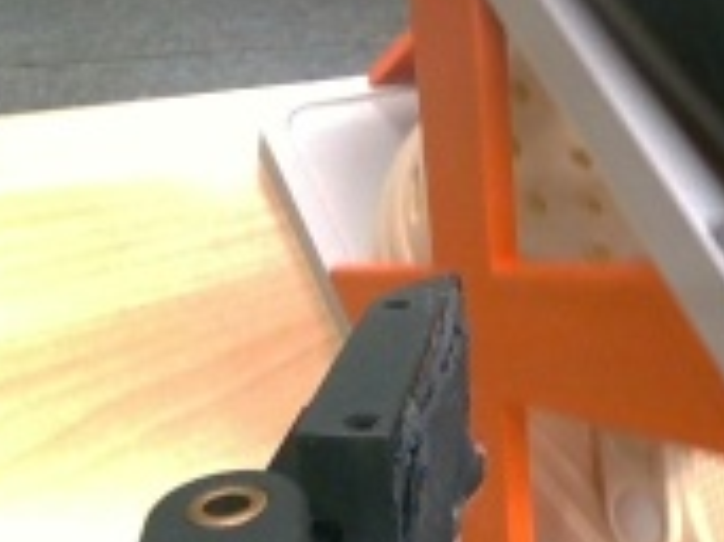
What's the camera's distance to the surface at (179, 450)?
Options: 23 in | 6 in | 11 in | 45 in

11 in

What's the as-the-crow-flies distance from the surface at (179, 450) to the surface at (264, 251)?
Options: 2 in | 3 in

3 in

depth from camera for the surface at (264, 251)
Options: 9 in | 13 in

13 in

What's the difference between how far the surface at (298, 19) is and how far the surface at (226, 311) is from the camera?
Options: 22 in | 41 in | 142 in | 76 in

41 in

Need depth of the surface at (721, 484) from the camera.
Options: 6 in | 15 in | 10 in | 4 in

10 in

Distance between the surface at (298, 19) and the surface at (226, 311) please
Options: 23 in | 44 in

44 in

